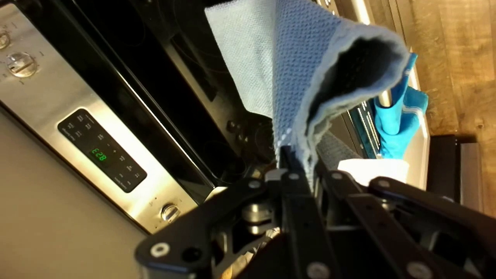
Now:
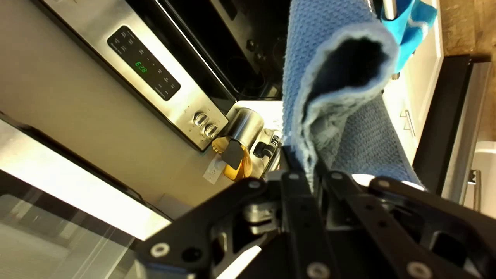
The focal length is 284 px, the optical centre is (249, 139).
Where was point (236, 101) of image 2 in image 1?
[214, 187]
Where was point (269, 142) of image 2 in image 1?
hidden
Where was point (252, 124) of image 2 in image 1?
hidden
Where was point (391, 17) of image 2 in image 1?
[387, 104]
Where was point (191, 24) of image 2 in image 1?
[164, 105]
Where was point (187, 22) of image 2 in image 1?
[160, 104]
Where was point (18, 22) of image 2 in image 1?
out of view
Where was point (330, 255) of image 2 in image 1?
on the gripper
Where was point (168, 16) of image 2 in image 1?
[138, 98]
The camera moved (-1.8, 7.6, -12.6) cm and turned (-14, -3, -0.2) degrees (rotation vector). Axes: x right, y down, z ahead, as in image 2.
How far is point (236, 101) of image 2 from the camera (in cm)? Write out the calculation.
In image 1: (214, 187)
Lens distortion: small
Corrected for the turn = (214, 187) rotated by (14, 3, 0.2) degrees = (229, 117)
Shift in y = 117 - 101 = 16 px
Pixels from centre = 117 - 139 = -22 px
Depth = (focal length · move down - pixels from centre · move ahead) / shift = (284 · 7.6 - (-22) · (-12.6)) / 16 = (2158.4 - 277.2) / 16 = 1881.2 / 16 = 117.6 cm
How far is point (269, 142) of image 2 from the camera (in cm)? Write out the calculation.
In image 1: hidden, so can't triangulate
Depth ≈ 129.2 cm
